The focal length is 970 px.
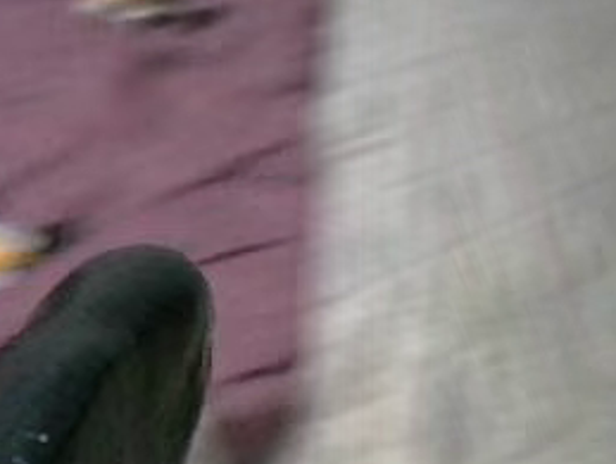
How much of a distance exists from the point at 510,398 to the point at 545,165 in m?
0.326

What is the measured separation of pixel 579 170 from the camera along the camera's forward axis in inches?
34.83

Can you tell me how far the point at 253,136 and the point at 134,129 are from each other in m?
0.107

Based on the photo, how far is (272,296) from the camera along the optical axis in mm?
703

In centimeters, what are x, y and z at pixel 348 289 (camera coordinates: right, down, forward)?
(3.1, 4.3, 72.9)

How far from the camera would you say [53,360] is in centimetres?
7.8

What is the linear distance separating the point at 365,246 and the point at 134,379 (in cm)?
69.3

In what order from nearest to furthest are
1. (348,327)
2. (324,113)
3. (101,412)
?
1. (101,412)
2. (348,327)
3. (324,113)

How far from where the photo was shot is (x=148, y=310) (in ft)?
0.295

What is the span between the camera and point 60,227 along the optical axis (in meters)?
0.779

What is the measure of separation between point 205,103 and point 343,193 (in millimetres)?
176

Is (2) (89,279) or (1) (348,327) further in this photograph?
(1) (348,327)

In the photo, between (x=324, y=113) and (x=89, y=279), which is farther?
(x=324, y=113)

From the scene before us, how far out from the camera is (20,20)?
1.081 metres

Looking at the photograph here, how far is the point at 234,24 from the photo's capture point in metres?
1.099

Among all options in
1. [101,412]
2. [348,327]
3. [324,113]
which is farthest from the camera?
[324,113]

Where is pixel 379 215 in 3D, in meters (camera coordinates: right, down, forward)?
(0.061, -0.013, 0.814)

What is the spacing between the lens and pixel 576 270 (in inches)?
29.64

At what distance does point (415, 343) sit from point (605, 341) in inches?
5.49

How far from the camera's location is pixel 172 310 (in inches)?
3.70

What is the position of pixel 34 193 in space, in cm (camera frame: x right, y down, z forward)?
(-21.5, -3.0, 81.7)

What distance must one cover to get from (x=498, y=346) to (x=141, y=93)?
446mm
